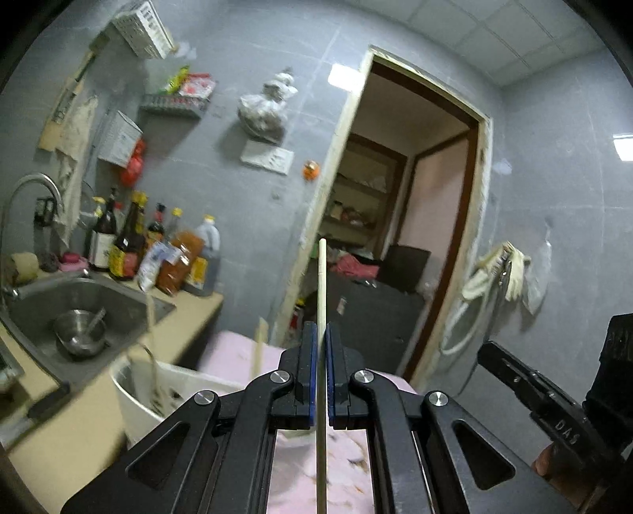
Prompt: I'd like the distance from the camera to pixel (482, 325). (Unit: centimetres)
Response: Pixel (482, 325) sits about 88.2 cm away.

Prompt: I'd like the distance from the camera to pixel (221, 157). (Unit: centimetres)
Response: Pixel (221, 157) sits about 74.2 cm away.

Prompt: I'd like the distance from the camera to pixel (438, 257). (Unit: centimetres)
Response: Pixel (438, 257) sits about 137.0 cm away.

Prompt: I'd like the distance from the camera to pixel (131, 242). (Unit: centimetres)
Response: Pixel (131, 242) sits about 55.6 cm away.

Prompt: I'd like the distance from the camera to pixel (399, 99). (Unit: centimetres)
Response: Pixel (399, 99) sits about 153.8 cm away.

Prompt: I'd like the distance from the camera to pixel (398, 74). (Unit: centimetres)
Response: Pixel (398, 74) sits about 86.9 cm away.

